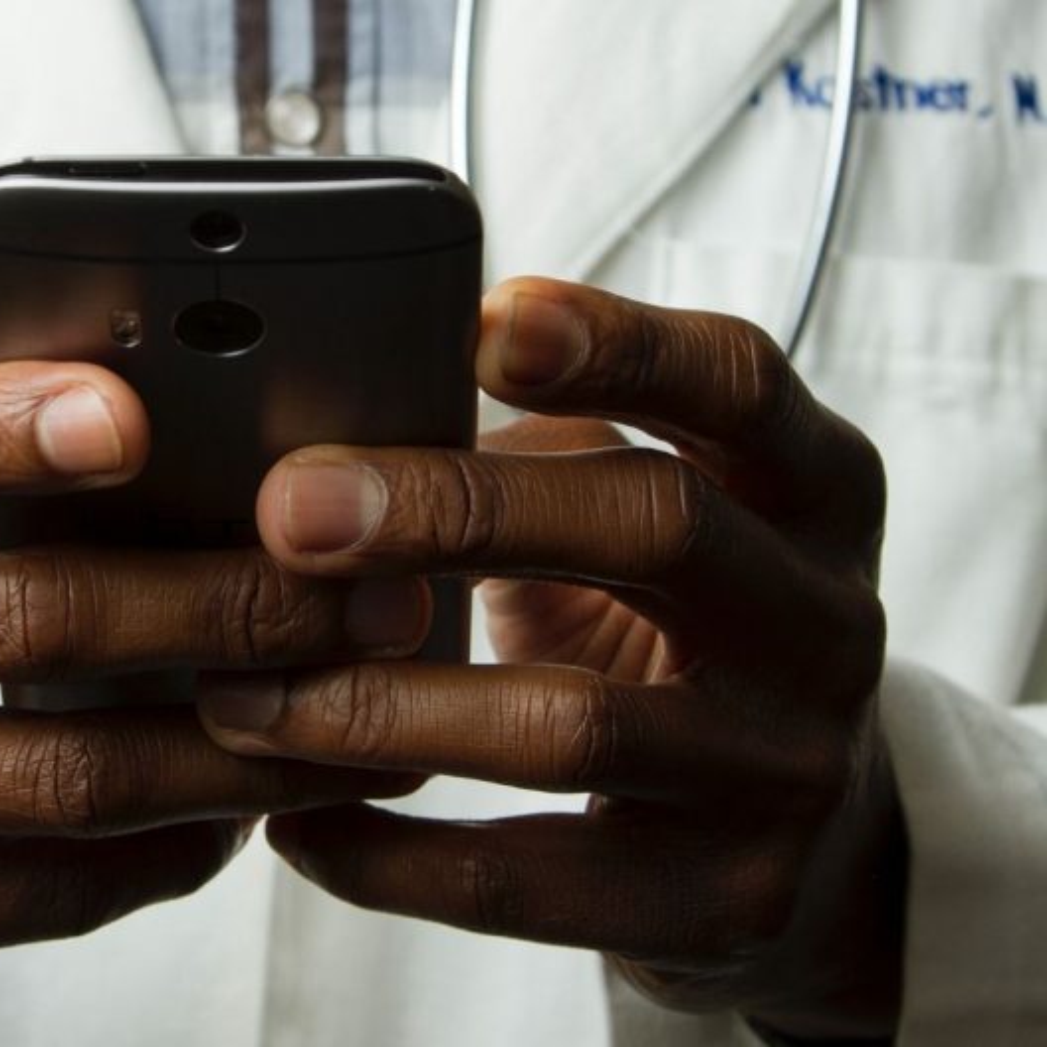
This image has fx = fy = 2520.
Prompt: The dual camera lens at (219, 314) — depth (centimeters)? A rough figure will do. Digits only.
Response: 35

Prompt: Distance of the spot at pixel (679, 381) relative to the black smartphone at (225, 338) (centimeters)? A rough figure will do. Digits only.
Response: 7

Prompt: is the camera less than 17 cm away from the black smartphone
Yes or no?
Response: no

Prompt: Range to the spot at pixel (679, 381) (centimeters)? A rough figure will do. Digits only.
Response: 36

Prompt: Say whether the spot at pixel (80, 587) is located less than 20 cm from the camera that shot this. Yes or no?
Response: no

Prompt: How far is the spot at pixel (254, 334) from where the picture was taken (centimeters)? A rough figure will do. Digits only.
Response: 35

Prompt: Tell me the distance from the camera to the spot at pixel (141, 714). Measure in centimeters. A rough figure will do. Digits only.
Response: 38

